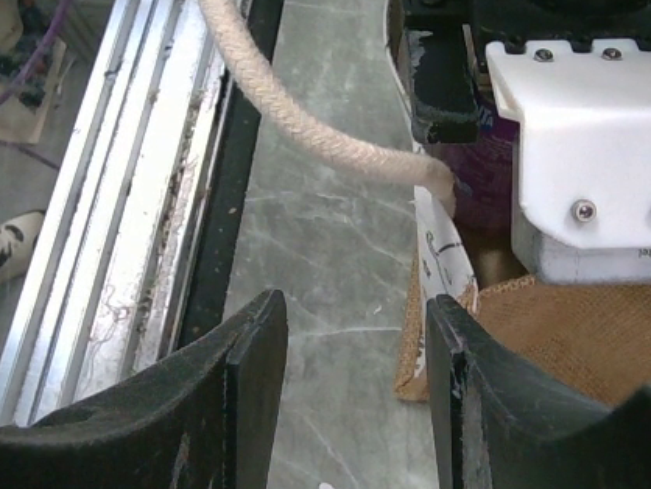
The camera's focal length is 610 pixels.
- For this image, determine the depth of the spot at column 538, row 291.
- It's roughly 7.9 in from the lens.
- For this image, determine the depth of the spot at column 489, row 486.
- It's roughly 2.9 in from the lens.
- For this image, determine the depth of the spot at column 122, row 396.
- It's roughly 3.3 in from the lens.
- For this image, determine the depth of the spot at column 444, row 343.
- It's roughly 4.3 in from the lens.
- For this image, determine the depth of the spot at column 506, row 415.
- It's roughly 2.8 in from the lens.
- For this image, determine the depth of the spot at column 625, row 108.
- It's roughly 5.3 in from the lens.
